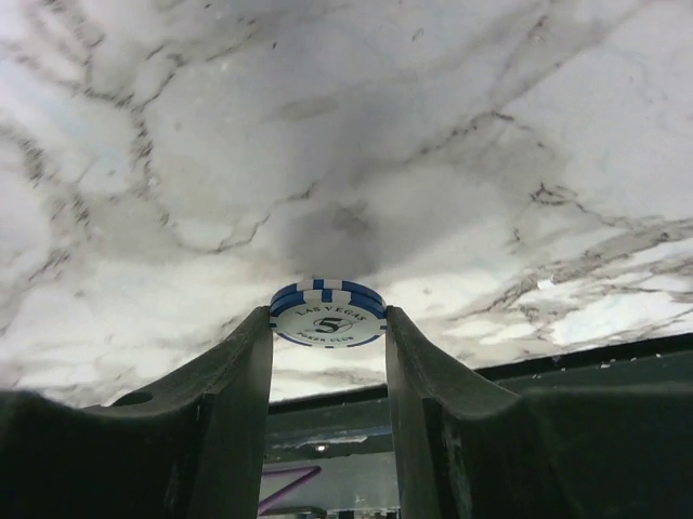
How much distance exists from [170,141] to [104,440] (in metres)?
0.089

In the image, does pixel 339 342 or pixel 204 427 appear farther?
pixel 339 342

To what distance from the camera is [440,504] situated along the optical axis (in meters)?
0.073

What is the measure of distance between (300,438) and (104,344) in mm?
194

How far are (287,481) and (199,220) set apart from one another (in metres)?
0.461

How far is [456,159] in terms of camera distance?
11.8 cm

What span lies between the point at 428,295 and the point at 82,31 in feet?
0.456

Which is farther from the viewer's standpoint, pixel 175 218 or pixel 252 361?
pixel 175 218

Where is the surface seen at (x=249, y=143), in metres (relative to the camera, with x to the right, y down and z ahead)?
(-0.027, -0.032, 0.114)

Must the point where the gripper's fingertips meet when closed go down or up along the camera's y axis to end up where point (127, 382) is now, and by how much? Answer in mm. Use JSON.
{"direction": "down", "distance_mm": 56}

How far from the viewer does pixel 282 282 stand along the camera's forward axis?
0.555 ft

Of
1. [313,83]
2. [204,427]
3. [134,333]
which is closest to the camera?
[204,427]

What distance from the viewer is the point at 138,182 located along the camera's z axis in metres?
0.127

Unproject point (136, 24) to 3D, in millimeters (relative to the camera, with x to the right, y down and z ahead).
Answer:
(-45, -51, 90)

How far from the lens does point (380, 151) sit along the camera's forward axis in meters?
0.116

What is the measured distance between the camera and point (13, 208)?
5.36 inches

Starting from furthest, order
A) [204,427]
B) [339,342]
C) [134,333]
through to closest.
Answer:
[134,333]
[339,342]
[204,427]

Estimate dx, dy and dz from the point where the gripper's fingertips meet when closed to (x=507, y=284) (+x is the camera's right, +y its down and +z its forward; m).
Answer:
(0.069, -0.010, 0.019)

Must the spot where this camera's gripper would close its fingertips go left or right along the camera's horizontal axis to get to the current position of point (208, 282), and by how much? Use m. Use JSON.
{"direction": "left", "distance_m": 0.050}

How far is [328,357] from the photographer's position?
0.227 meters

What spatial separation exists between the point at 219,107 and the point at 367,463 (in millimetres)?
409

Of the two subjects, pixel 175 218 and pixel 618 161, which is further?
pixel 175 218

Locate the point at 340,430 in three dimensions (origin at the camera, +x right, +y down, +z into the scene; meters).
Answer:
(-0.007, 0.135, 0.337)

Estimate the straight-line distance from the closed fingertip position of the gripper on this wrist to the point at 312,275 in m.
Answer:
0.023

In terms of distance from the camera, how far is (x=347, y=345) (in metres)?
0.156

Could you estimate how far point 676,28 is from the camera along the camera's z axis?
0.089 meters

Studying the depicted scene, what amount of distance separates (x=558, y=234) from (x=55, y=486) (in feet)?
0.476
